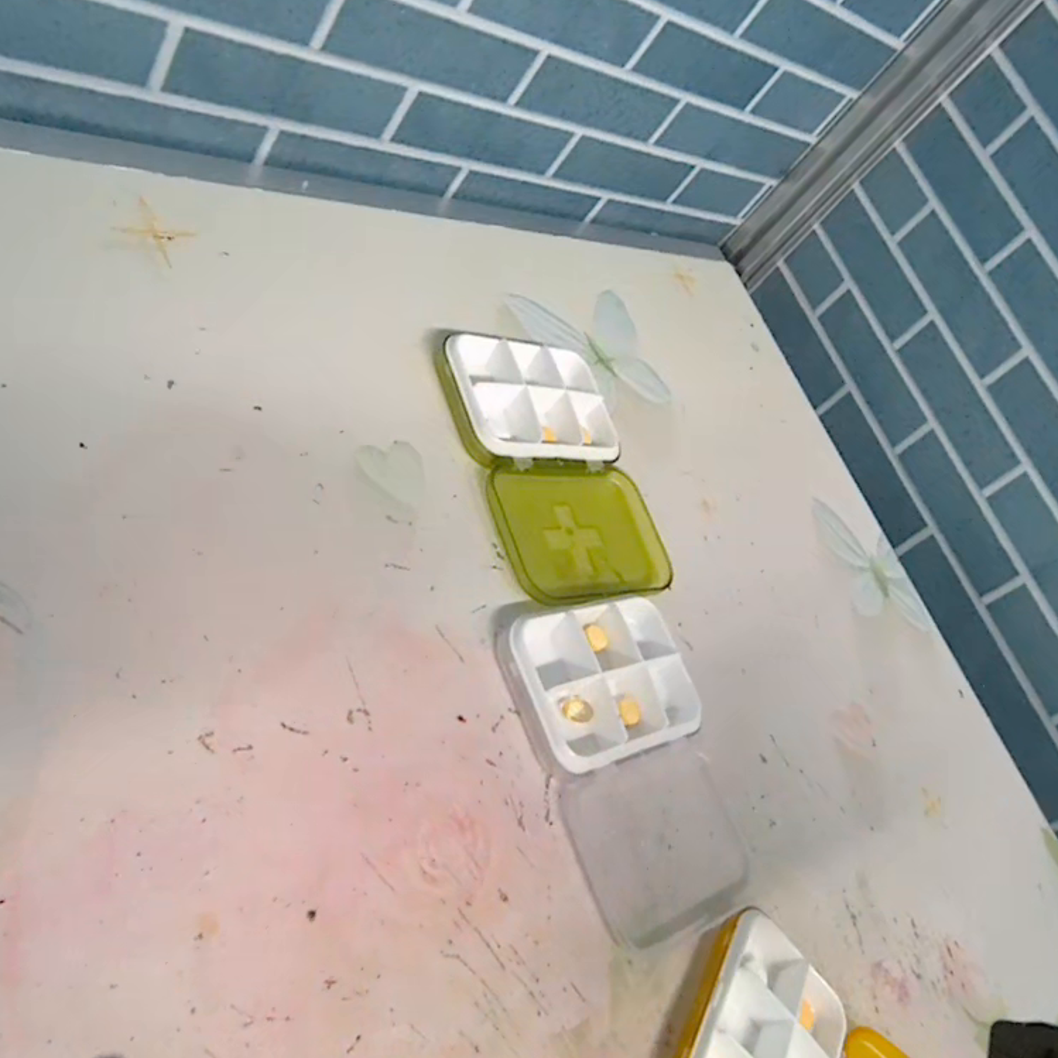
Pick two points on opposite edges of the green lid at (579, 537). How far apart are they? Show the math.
Physical size ≈ 6.6 cm
Edge pixels: (571, 468), (587, 600)
Size in the image = √((587 - 571)² + (600 - 468)²) = 133 px
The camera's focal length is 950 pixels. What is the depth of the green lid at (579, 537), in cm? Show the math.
Depth = focal length × physical size / size in the image = 950 × 6.6 / 133 = 47.1 cm
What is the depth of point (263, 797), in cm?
31.4
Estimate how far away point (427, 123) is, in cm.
52.7
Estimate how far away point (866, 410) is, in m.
0.752
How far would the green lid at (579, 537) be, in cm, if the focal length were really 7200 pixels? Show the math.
Depth = focal length × physical size / size in the image = 7200 × 6.6 / 133 = 357.3 cm
